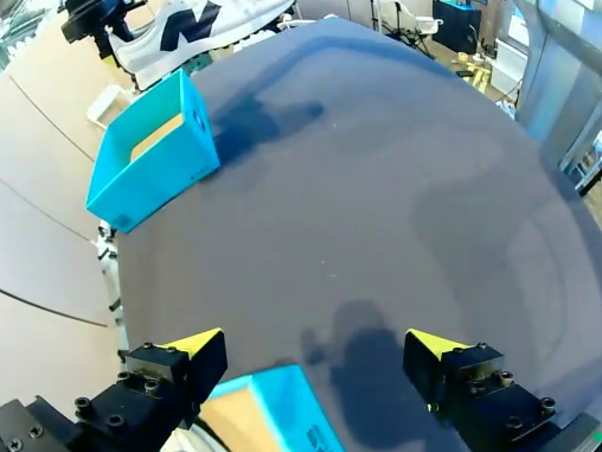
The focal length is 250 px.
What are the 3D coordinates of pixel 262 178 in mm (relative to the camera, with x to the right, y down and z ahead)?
(-73, -89, 462)

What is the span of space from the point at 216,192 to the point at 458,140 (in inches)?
19.16

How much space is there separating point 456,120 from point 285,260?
445 mm

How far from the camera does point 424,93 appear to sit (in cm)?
47.2

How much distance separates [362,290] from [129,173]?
0.467 meters

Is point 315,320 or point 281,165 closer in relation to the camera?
point 315,320

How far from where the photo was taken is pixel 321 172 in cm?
43.4

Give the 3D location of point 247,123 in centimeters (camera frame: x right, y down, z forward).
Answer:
(-13.0, -24.3, 55.6)

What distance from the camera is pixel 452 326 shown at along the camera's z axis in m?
0.272

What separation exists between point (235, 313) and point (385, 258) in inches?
9.47

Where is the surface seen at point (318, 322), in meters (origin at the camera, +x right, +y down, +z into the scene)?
(0.023, 0.131, 0.325)

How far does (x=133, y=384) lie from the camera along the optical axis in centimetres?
5.2

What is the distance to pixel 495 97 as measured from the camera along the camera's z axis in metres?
1.382

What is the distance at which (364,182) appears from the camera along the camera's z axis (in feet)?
1.325

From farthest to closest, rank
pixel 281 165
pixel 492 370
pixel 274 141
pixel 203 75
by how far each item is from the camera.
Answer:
1. pixel 203 75
2. pixel 274 141
3. pixel 281 165
4. pixel 492 370

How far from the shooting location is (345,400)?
26.7cm

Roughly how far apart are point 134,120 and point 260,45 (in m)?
0.559

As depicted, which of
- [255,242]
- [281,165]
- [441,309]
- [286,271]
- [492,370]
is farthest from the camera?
[281,165]

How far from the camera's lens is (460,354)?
0.070m

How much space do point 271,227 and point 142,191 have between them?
301mm

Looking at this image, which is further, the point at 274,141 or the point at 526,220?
the point at 274,141

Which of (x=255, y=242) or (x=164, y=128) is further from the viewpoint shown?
(x=164, y=128)

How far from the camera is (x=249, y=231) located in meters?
0.418
